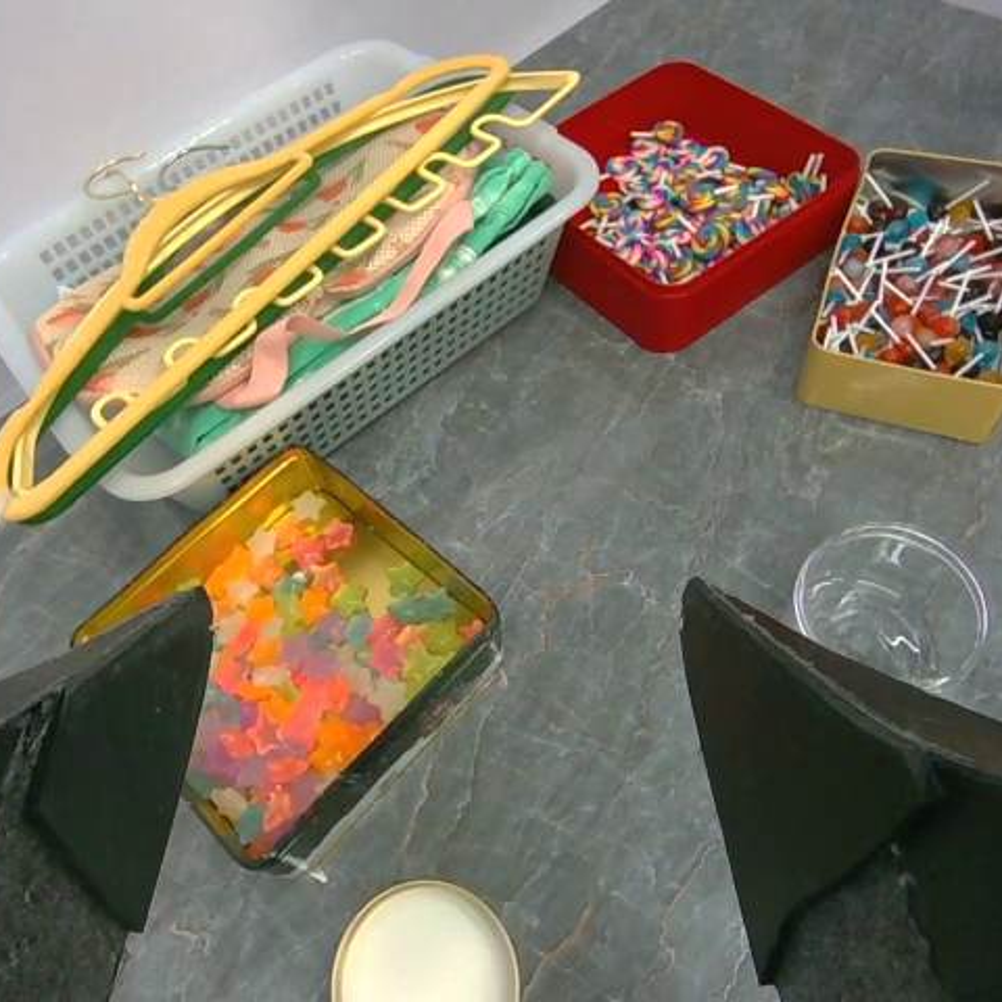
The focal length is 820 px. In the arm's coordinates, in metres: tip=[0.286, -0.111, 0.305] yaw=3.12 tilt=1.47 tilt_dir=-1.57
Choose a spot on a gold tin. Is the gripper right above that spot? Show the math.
Gold tin: pixel (865, 387)
Spot straight below the gripper: (559, 875)
Offset right in the picture ≈ 0.199 m
Offset up in the picture ≈ 0.253 m
Picture right, in the arm's axes = (cos(yaw), sin(yaw)) = (cos(3.12), sin(3.12)) = (-1.000, 0.022)
Picture up, in the arm's axes = (-sin(yaw), cos(yaw)) = (-0.022, -1.000)
Move = offset right × picture right + offset up × picture up = 0.199 × (-1.000, 0.022) + 0.253 × (-0.022, -1.000) = (-0.205, -0.249) m
Goal = tip + move = (0.286, -0.111) + (-0.205, -0.249) = (0.081, -0.360) m
Distance to move = √((-0.205)² + (-0.249)²) = 0.323 m
Lined up (within 0.02 m)? 0.323 ≥ 0.02, so no
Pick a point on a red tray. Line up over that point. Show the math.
Red tray: pixel (664, 318)
Spot straight below the gripper: (559, 875)
Offset right in the picture ≈ 0.092 m
Offset up in the picture ≈ 0.318 m
Picture right, in the arm's axes = (cos(yaw), sin(yaw)) = (cos(3.12), sin(3.12)) = (-1.000, 0.022)
Picture up, in the arm's axes = (-sin(yaw), cos(yaw)) = (-0.022, -1.000)
Move = offset right × picture right + offset up × picture up = 0.092 × (-1.000, 0.022) + 0.318 × (-0.022, -1.000) = (-0.099, -0.316) m
Goal = tip + move = (0.286, -0.111) + (-0.099, -0.316) = (0.187, -0.427) m
Distance to move = √((-0.099)² + (-0.316)²) = 0.331 m
Already lined up (within 0.02 m)? 0.331 ≥ 0.02, so no
